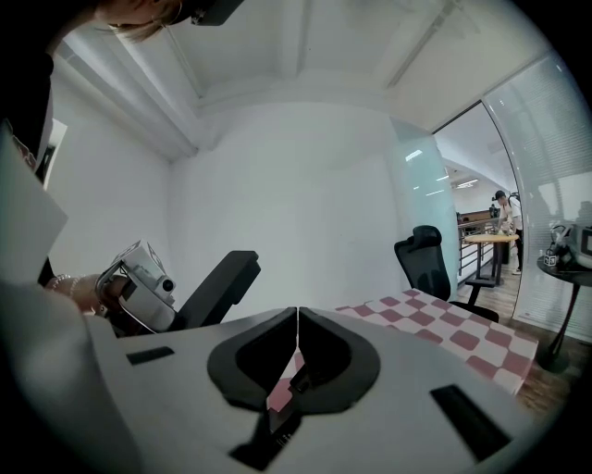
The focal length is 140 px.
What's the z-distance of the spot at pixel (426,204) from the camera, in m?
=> 1.197
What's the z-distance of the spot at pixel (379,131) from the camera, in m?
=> 1.163
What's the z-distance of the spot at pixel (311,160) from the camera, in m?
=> 1.134
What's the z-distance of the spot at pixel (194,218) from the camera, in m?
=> 1.072
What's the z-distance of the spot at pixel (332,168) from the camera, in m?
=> 1.146
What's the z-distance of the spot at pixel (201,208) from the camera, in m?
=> 1.077
